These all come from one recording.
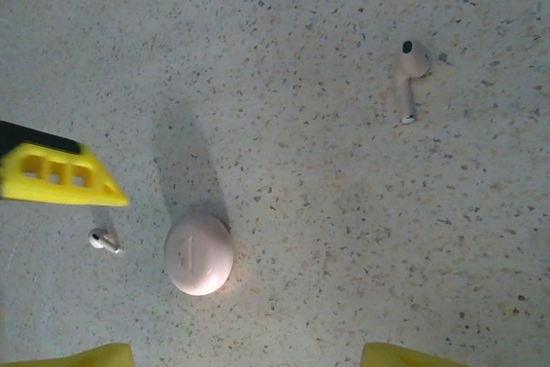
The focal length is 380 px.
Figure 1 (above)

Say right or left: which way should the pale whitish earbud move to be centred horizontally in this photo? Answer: left
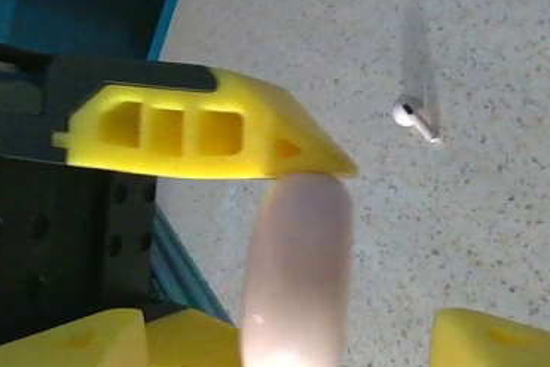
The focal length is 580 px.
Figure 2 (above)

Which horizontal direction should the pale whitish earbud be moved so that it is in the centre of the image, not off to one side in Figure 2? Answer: left
